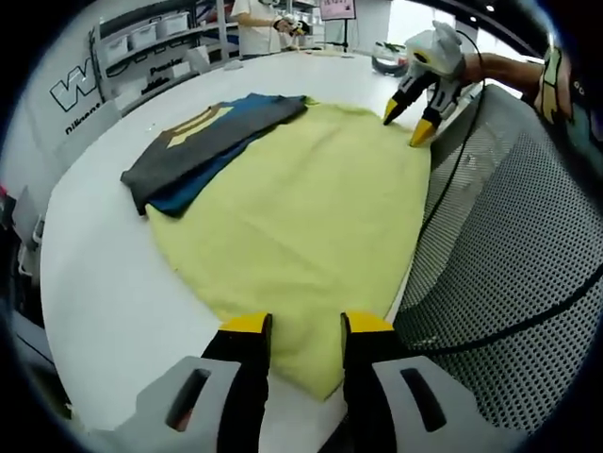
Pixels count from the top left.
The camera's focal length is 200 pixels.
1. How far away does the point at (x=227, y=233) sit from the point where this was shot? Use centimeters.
Estimated at 15.9 centimeters.
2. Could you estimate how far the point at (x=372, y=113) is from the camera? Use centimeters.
The camera is 29.1 centimeters from the point at (x=372, y=113).
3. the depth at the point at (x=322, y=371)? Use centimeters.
Looks like 10.0 centimeters.
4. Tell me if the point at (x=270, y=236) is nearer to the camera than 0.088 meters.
no
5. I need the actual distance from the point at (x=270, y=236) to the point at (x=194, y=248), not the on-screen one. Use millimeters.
My estimate is 67 millimeters.
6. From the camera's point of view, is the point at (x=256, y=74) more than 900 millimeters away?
no
